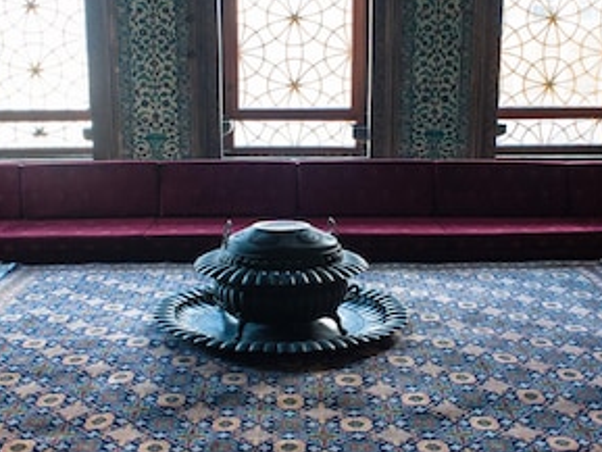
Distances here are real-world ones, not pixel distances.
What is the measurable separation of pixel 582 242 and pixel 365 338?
2013mm

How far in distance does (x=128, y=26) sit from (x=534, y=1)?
9.47ft

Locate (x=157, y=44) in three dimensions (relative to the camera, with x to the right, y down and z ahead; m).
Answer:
(-1.01, -1.27, 5.54)

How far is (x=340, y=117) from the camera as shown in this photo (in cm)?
584

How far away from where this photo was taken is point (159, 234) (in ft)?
14.4

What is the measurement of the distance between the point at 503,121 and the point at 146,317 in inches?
137

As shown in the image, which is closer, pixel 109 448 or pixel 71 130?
pixel 109 448

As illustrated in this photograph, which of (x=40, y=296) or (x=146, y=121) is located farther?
(x=146, y=121)

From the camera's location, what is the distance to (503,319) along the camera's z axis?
3378 millimetres

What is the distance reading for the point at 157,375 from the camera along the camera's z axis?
2.76 metres

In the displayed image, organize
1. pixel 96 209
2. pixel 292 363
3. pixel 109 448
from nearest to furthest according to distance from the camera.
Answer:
1. pixel 109 448
2. pixel 292 363
3. pixel 96 209

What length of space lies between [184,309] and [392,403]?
3.99 feet

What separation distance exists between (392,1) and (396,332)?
3079 millimetres

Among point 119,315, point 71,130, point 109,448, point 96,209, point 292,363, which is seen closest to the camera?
point 109,448

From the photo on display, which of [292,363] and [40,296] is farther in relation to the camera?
[40,296]

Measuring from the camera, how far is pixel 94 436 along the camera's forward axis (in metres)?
2.30

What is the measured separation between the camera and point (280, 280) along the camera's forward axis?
2.88 meters

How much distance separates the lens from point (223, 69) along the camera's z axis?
5737 millimetres

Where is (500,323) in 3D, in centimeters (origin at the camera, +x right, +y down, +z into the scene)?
(85, 42, 332)

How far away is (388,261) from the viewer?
14.5 feet

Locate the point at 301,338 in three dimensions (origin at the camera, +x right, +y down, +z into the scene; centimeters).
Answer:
(0, 44, 303)

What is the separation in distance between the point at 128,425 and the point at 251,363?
63 cm

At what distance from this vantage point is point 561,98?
5.84 meters
